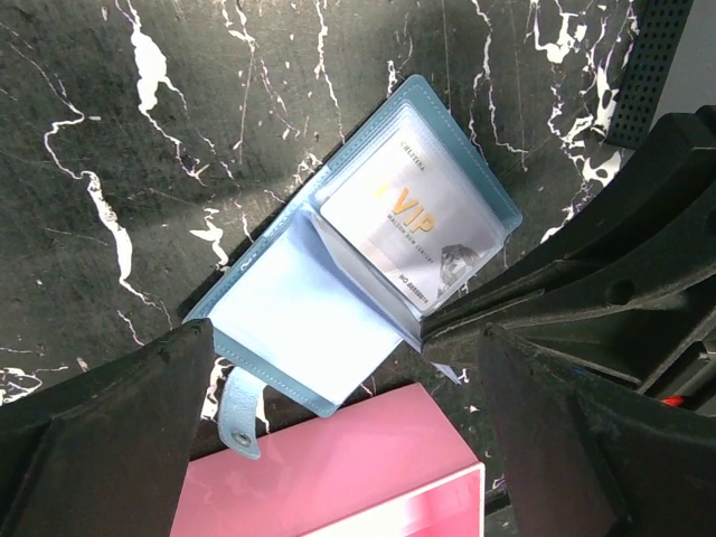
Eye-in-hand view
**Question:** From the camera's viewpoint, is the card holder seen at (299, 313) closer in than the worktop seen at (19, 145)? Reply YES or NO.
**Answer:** NO.

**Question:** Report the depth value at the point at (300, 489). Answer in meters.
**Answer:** 0.237 m from the camera.

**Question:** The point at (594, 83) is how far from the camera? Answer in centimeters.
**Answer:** Roughly 25.6 cm from the viewpoint.

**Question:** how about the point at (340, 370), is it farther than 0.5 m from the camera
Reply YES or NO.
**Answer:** NO.

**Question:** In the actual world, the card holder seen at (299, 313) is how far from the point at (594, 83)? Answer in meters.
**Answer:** Around 0.196 m.

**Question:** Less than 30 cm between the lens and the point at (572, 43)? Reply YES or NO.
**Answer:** YES.

